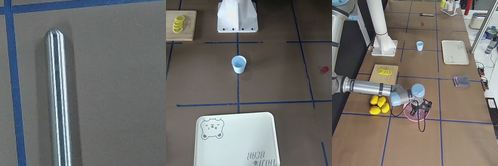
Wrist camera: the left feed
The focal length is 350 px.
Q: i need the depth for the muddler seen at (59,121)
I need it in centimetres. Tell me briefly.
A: 40.5 centimetres, roughly.
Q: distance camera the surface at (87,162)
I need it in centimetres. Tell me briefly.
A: About 42.4 centimetres from the camera.
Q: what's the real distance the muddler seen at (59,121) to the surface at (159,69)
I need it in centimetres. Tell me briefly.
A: Roughly 13.6 centimetres in a straight line.
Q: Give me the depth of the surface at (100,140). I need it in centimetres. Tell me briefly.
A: That's 42.7 centimetres.
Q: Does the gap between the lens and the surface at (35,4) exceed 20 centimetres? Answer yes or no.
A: yes
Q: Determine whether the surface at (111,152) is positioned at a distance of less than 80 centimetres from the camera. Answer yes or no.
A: yes
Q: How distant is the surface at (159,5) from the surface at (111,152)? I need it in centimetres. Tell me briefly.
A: approx 18.5 centimetres
